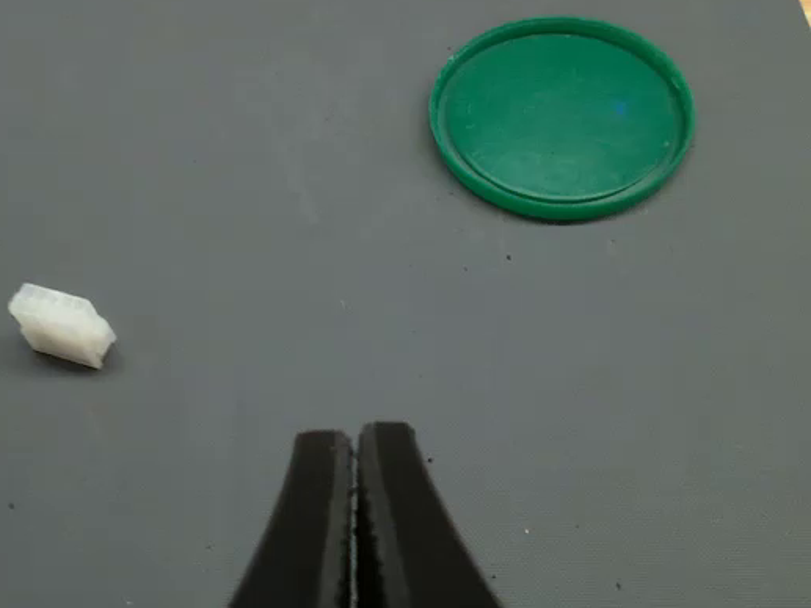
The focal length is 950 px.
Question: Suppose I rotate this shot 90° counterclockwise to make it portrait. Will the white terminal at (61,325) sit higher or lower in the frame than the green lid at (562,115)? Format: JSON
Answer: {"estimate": "lower"}

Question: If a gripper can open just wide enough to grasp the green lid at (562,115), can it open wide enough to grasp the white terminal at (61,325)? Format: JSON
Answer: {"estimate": "yes"}

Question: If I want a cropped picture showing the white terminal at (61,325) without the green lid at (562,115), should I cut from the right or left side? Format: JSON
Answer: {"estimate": "right"}

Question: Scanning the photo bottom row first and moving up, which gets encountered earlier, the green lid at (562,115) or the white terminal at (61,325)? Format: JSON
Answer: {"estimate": "the white terminal"}

